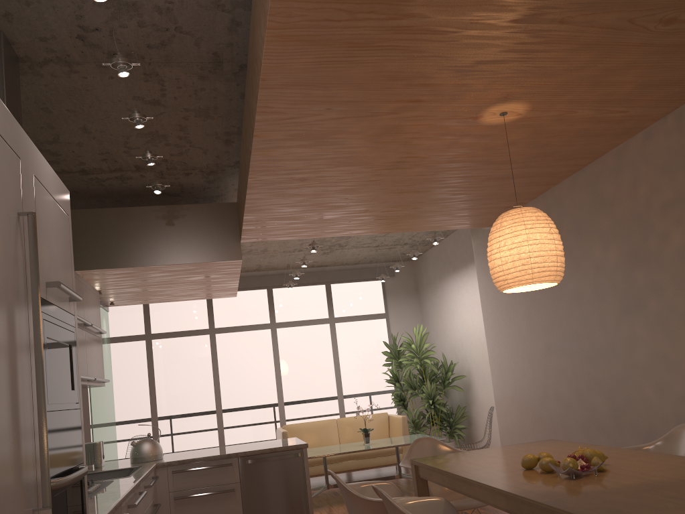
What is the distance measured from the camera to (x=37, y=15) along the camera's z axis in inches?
125

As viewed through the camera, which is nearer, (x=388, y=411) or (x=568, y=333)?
(x=568, y=333)

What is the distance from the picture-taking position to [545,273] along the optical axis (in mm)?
3151

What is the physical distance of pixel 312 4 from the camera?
2363mm

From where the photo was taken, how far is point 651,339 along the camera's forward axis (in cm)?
401

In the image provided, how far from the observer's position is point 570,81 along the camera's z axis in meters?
3.24

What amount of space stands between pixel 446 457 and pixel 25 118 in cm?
365

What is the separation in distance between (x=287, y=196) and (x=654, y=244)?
2.58 m

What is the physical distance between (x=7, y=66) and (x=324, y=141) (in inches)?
69.1

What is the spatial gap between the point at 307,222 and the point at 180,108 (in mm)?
1509

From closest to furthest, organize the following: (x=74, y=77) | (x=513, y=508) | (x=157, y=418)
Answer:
(x=513, y=508)
(x=74, y=77)
(x=157, y=418)

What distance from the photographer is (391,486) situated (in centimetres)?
366

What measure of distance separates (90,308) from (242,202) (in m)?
1.46

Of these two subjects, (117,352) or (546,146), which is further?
(117,352)

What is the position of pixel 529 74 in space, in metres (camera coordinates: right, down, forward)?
(0.95, -0.92, 3.11)

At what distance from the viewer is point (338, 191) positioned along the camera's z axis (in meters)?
4.58

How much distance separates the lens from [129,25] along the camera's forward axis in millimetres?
3336

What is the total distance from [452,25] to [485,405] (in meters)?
6.52

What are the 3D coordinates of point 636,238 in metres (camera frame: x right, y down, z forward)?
(2.03, -0.12, 4.14)

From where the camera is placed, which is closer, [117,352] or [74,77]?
[74,77]

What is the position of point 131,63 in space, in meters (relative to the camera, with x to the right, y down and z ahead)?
(-1.02, -0.93, 2.94)

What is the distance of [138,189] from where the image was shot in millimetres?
5729

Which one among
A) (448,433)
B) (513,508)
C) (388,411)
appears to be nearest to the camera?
(513,508)
